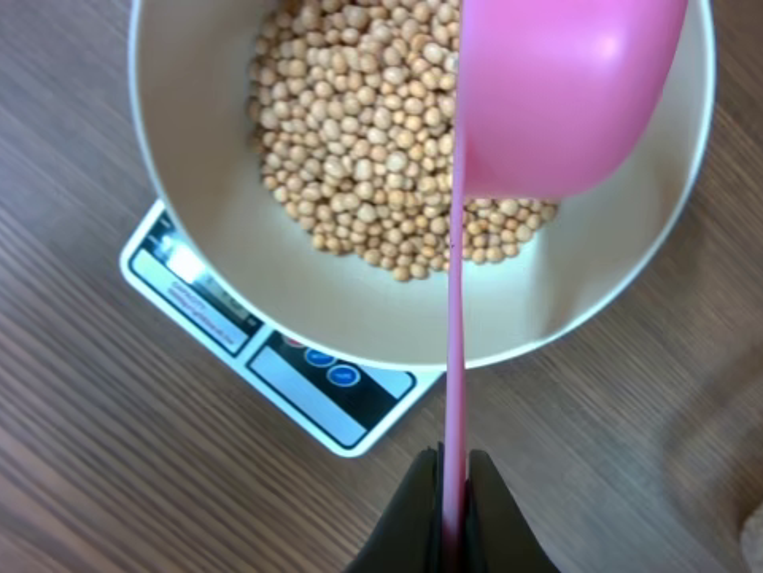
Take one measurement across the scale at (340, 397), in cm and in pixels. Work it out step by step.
Physical size ≈ 15.4 cm
Opposite edges: (123, 251), (397, 419)
Apparent size = √((397 - 123)² + (419 - 251)²) = 321 px
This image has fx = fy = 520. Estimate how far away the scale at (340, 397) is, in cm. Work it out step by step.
Depth = focal length × physical size / apparent size = 520 × 15.4 / 321 = 24.9 cm
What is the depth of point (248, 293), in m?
0.159
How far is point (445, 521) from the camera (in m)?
0.070
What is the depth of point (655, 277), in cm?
25.8
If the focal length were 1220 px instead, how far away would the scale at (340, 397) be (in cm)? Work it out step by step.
Depth = focal length × physical size / apparent size = 1220 × 15.4 / 321 = 58.5 cm
